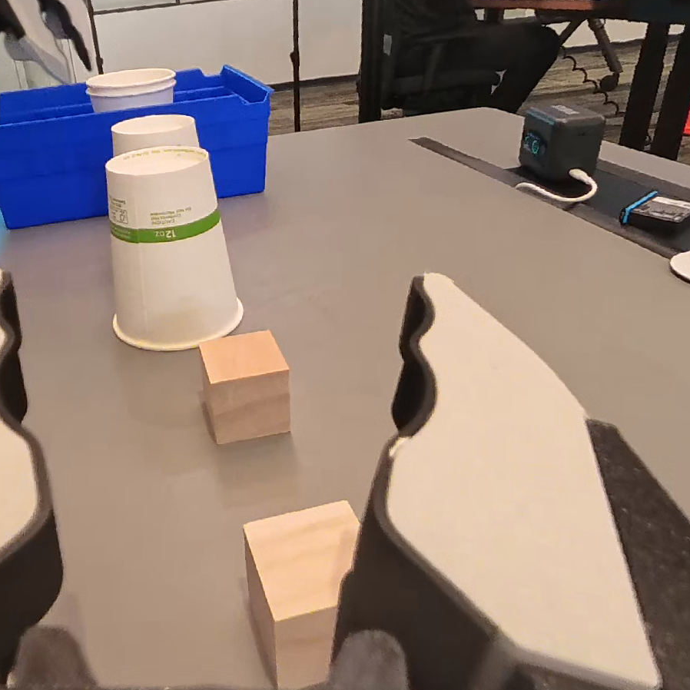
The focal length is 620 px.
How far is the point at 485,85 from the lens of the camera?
2741mm

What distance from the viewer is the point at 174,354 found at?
37.3cm

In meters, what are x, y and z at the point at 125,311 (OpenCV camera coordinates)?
(-0.143, -0.022, 0.373)

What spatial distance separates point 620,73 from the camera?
499.8cm

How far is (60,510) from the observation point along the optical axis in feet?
0.86

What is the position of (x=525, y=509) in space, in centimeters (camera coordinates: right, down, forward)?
(2.0, 1.9, 8.2)

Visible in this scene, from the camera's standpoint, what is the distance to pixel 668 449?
1.054 ft

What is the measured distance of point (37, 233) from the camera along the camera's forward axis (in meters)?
0.54

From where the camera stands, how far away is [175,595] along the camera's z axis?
233 millimetres

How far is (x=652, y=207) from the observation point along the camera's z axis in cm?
55.6

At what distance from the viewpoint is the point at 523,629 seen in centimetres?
6.8
